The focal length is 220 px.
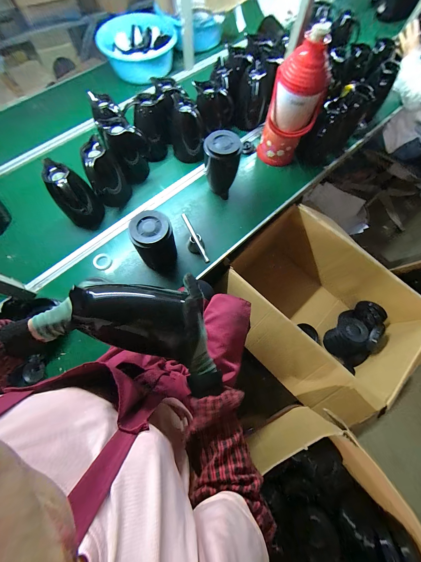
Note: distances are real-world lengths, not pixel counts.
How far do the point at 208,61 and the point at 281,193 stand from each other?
2.774 feet

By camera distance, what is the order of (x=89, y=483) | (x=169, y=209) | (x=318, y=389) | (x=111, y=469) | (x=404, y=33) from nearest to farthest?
(x=89, y=483) < (x=111, y=469) < (x=318, y=389) < (x=169, y=209) < (x=404, y=33)

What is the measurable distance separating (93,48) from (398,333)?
2.292 m

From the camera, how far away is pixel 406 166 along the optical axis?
4.030ft

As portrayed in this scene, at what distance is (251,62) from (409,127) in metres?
0.868

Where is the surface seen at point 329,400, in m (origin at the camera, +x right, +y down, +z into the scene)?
(0.399, 0.399, 0.721)

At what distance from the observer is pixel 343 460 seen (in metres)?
0.692

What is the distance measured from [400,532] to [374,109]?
1401mm

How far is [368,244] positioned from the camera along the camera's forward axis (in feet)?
5.469

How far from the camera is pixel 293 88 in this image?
666mm

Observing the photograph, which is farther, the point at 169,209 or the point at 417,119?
the point at 417,119

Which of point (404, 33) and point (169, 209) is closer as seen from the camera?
point (169, 209)

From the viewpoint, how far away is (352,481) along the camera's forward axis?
2.160 ft

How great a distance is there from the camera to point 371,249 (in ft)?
5.534

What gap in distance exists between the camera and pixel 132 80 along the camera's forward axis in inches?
41.97

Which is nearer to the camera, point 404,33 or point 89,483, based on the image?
point 89,483

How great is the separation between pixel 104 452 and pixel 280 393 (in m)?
1.303

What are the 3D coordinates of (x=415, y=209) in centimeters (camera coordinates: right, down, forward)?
(161.5, -56.7, 169.9)

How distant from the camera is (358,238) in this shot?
1.675 m

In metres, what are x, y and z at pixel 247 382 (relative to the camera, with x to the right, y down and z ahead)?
(0.244, 0.667, 1.416)

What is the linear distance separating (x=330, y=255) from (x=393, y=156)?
0.808 meters

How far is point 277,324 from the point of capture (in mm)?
758

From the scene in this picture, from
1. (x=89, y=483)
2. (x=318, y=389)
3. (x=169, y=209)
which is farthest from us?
(x=169, y=209)
